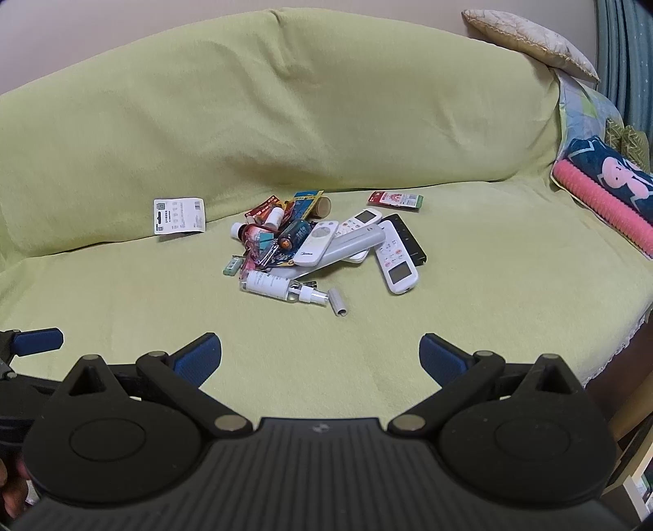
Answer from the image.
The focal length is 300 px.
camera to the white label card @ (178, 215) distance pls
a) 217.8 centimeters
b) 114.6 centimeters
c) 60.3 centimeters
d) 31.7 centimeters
c
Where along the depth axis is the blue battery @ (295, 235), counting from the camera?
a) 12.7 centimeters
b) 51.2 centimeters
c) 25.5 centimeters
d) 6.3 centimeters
b
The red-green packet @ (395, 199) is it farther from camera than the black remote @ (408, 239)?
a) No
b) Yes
b
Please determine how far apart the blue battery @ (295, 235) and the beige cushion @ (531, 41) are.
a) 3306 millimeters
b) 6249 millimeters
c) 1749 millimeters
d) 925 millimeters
d
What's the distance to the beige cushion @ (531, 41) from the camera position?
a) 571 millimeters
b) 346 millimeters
a
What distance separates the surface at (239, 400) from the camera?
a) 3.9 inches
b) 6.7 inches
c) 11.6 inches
c
